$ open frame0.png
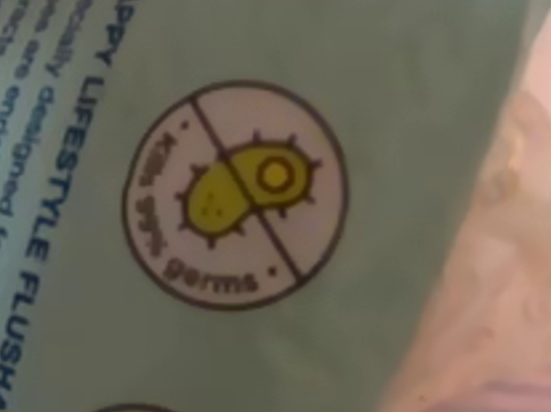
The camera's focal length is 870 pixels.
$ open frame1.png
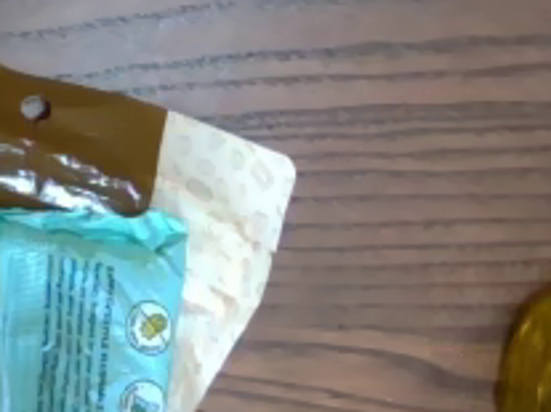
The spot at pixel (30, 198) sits 0.211m from the camera.
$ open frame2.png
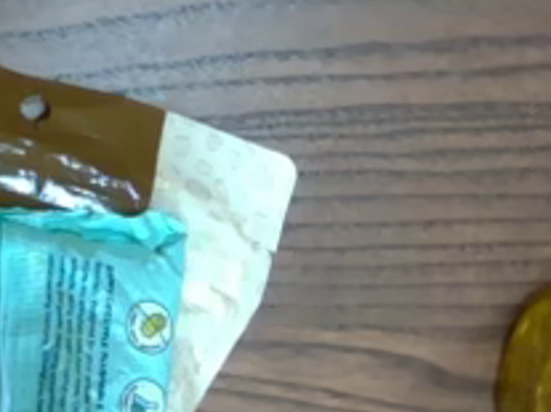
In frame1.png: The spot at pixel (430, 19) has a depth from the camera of 0.269m.
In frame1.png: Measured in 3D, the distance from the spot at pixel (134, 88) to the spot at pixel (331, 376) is 0.106m.
